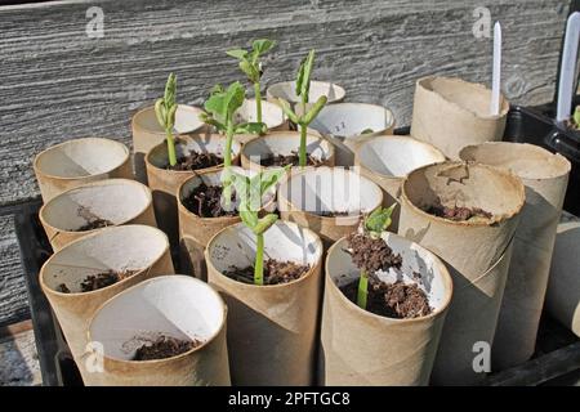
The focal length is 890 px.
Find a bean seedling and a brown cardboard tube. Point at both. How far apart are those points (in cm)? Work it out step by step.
Bean seedling: at (228, 125), depth: about 36.1 cm
Brown cardboard tube: at (525, 243), depth: about 36.2 cm
Difference across the image: about 12.9 cm
Depth difference = 36.2 - 36.1 = 0.1 cm
Straight-line distance = sqrt(difference across the image^2 + depth difference^2) = sqrt(12.9^2 + 0.1^2) = 12.9 cm
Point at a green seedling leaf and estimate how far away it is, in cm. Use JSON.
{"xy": [304, 77], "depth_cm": 38.2}
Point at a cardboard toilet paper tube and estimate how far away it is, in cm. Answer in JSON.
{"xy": [465, 252], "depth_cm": 32.3}
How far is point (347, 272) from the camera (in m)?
0.331
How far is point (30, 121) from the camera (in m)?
0.437
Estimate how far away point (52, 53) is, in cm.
42.3
